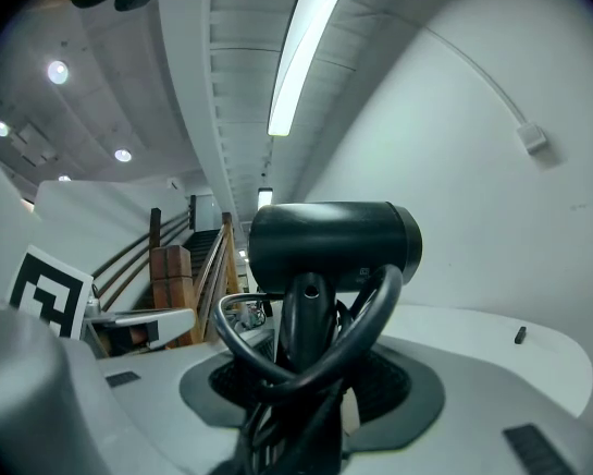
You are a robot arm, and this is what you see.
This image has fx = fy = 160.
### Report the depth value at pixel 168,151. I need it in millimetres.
Around 4256 mm.

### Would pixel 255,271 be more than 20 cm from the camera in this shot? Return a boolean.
False

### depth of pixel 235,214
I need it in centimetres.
Around 339.7 cm.

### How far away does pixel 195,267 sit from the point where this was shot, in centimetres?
Around 329.7 cm.

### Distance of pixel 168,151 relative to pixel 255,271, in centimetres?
Around 643.4 cm.

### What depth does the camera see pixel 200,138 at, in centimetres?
Around 135.3 cm.

